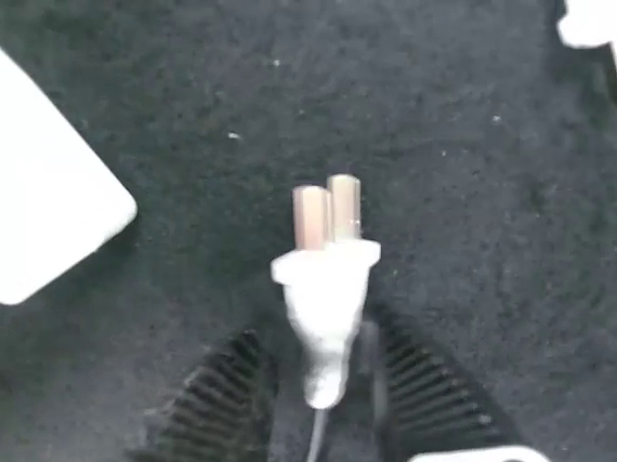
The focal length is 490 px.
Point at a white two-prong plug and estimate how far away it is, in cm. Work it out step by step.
Location: (323, 275)
Edges: (271, 276), (364, 300)
Size in pixels = √((364 - 271)² + (300 - 276)²) = 96 px
Physical size ≈ 2.1 cm
Distance = focal length × physical size / size in pixels = 490 × 2.1 / 96 = 10.7 cm
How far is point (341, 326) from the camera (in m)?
0.106
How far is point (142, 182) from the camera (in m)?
0.107
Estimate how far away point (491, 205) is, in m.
0.109
